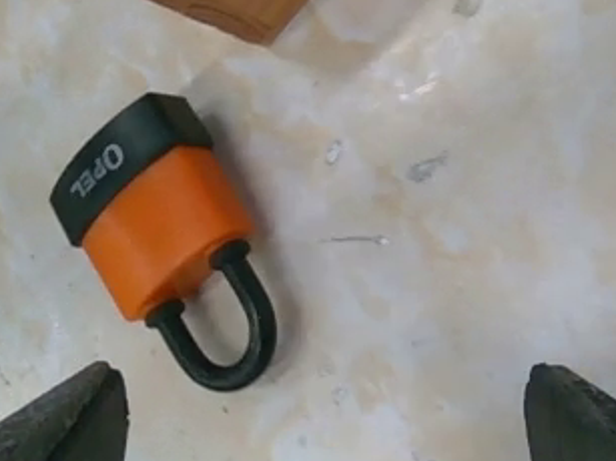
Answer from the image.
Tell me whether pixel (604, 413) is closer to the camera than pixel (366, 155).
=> Yes.
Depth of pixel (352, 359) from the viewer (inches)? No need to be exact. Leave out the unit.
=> 8
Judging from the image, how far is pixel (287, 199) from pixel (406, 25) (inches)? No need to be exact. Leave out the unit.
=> 2
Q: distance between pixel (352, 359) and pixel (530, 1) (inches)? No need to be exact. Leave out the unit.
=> 4
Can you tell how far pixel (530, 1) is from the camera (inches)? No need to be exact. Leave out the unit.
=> 7
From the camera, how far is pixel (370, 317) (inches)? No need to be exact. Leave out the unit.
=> 8
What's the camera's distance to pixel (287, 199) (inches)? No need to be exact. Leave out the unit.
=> 9
